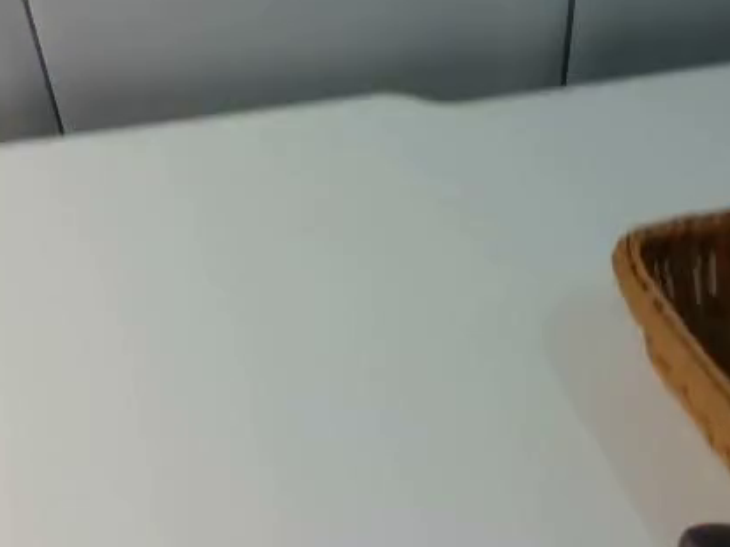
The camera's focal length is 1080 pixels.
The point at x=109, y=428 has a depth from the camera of 21.9 inches.
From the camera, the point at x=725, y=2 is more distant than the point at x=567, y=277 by 8.8 inches.
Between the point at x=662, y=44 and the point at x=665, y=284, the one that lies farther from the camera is the point at x=662, y=44.
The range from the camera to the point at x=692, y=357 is 19.7 inches.
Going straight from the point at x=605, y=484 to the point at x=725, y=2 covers 19.4 inches.
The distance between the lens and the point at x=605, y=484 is 20.2 inches.
